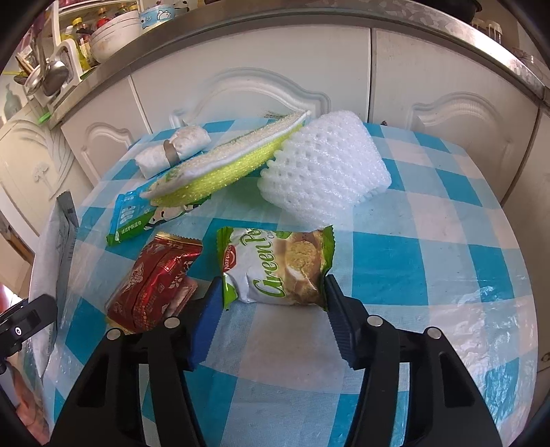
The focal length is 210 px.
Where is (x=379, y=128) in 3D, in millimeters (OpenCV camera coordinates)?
(153, -147, 263)

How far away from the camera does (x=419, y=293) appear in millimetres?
115

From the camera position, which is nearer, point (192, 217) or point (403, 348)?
point (403, 348)

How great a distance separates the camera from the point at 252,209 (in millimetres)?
177

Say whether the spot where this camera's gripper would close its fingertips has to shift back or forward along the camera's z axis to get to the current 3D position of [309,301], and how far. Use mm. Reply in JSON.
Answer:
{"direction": "back", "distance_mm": 20}

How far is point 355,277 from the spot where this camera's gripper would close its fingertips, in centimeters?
5.0

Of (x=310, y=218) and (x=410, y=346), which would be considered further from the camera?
(x=310, y=218)

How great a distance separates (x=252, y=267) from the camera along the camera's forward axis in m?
0.11

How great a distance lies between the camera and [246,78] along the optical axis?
26.2 cm

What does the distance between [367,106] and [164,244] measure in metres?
0.32

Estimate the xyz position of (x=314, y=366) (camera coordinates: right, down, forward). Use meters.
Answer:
(0.021, 0.077, 0.097)

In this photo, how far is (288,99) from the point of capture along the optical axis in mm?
283

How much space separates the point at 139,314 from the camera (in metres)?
0.09

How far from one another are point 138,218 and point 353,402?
0.21 metres

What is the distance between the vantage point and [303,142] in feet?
0.39

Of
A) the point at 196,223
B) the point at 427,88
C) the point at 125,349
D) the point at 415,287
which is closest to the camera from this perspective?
the point at 125,349

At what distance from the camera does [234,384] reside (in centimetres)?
9.3

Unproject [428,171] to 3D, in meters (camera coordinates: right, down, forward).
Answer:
(0.177, -0.066, 0.195)

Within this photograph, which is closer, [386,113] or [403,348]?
[403,348]

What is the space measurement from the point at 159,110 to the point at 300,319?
416 mm

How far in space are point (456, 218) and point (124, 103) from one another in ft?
1.85

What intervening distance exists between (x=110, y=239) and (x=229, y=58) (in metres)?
0.29

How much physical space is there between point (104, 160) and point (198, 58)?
41.4 centimetres

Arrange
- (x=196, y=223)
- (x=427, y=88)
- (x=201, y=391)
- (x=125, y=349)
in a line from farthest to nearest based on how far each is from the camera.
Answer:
(x=427, y=88), (x=196, y=223), (x=201, y=391), (x=125, y=349)

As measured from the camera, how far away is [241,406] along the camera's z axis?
84 millimetres

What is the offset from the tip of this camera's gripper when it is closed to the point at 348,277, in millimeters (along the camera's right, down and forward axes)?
(46, -4, 1)

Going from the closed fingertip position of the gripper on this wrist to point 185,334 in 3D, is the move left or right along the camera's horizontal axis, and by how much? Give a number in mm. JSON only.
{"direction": "left", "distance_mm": 36}
